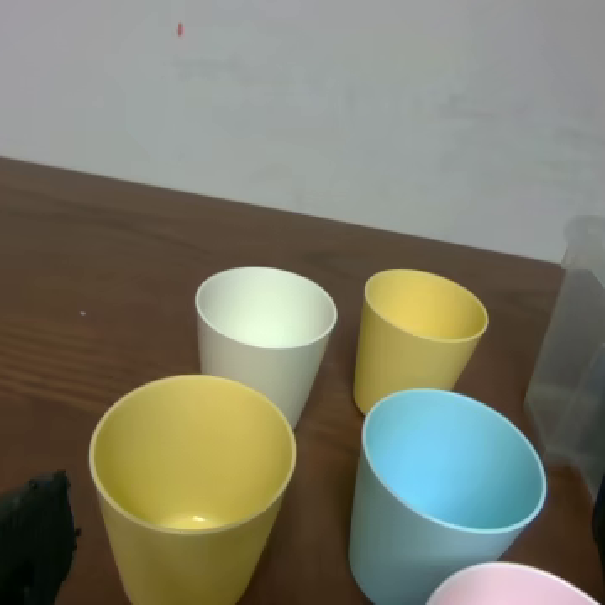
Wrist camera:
What's the distance from my viewpoint to the yellow cup at (426,316)? Round it. Tell me briefly.
=> The yellow cup at (426,316) sits about 14 inches away.
the move, not forward, that aims the claw at the pink cup at (481,578)? Round it. Tell me briefly.
=> Needs 2 inches right and 4 inches down to point at the pink cup at (481,578).
Determine how far the end effector tips are from the blue cup at (451,479). Round it. Tell me briefly.
=> About 8 inches straight-line.
Looking at the image, how far left or right of the fingertips is the yellow cup at (426,316)? Round it. Tell me briefly.
=> I'd say 3 inches right.
